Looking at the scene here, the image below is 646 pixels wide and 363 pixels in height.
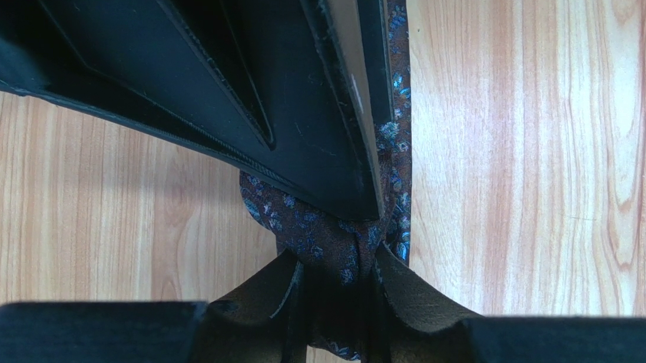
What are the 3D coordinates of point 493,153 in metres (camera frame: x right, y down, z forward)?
(0.071, -0.012, 0.155)

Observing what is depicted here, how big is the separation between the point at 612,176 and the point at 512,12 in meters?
0.079

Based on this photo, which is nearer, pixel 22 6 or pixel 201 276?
pixel 22 6

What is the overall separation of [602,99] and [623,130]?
0.015m

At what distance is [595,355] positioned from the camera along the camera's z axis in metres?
0.030

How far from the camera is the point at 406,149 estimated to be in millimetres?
150

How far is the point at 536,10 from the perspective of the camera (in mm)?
155

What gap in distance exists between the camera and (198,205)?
0.169 metres

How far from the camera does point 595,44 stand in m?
0.152

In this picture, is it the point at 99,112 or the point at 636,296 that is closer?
the point at 99,112

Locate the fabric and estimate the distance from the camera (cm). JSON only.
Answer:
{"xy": [331, 238], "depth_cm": 11.4}

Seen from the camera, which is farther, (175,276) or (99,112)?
(175,276)

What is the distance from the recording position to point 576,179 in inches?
5.93

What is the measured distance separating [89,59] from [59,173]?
0.413ft

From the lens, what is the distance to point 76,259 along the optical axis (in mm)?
175

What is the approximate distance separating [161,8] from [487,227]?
0.456ft

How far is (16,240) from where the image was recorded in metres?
0.179

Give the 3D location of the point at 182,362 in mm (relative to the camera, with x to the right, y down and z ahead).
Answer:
(-11, 15, 31)
